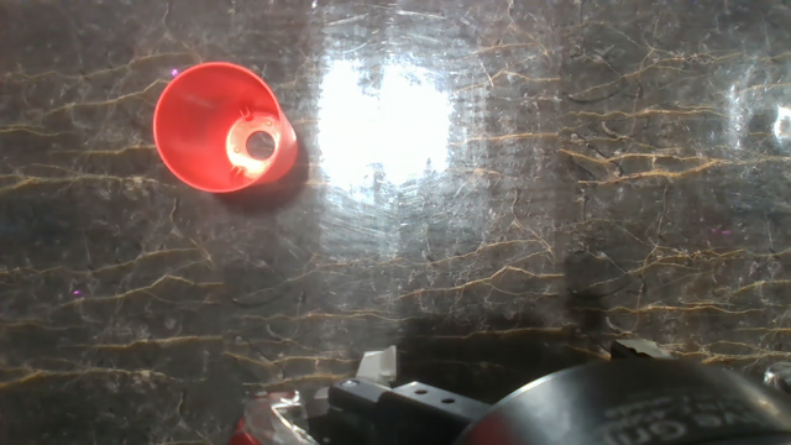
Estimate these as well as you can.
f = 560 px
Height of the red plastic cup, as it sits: 90 millimeters
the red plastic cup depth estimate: 381 millimeters
